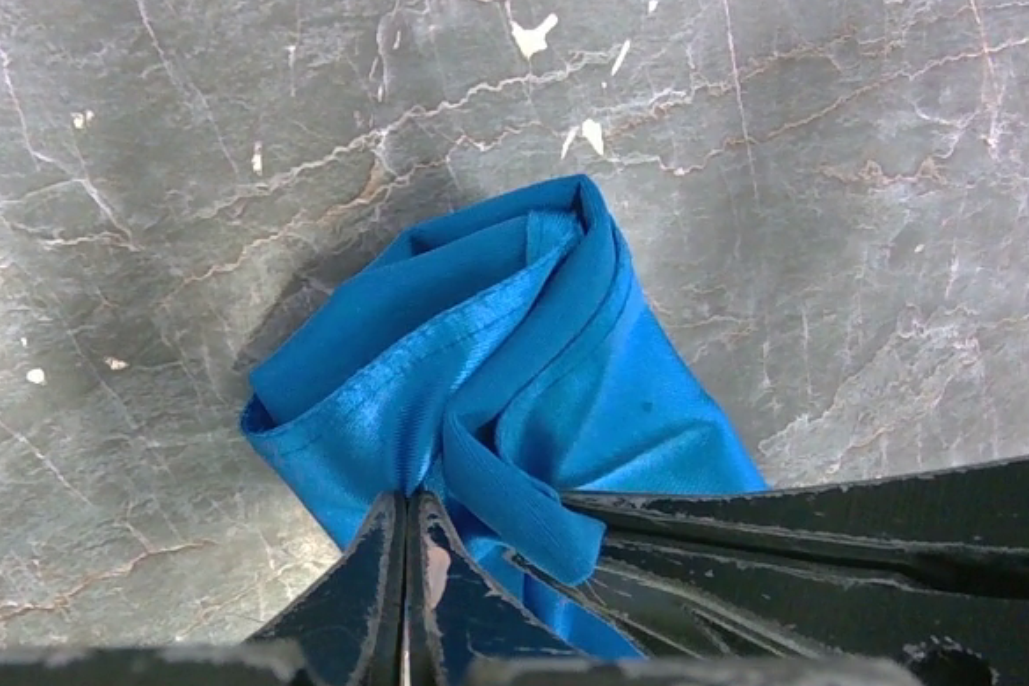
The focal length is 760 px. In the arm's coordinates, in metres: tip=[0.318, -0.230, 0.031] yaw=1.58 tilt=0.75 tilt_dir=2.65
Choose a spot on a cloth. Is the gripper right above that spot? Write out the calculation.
Cloth: at (484, 382)
Going straight down, the gripper lands at: (368, 478)
Error right in the picture ~ 0.013 m
Error up in the picture ~ 0.026 m
Picture right, in the arm's axes = (cos(yaw), sin(yaw)) = (cos(1.58), sin(1.58)) = (-0.009, 1.000)
Picture up, in the arm's axes = (-sin(yaw), cos(yaw)) = (-1.000, -0.009)
Move = error right * picture right + error up * picture up = 0.013 * (-0.009, 1.000) + 0.026 * (-1.000, -0.009) = (-0.026, 0.013) m
Target = tip + move = (0.318, -0.230) + (-0.026, 0.013) = (0.292, -0.217) m
Distance to move = sqrt((-0.026)**2 + 0.013**2) = 0.029 m
Lined up (within 0.02 m)? 0.029 >= 0.02, so no
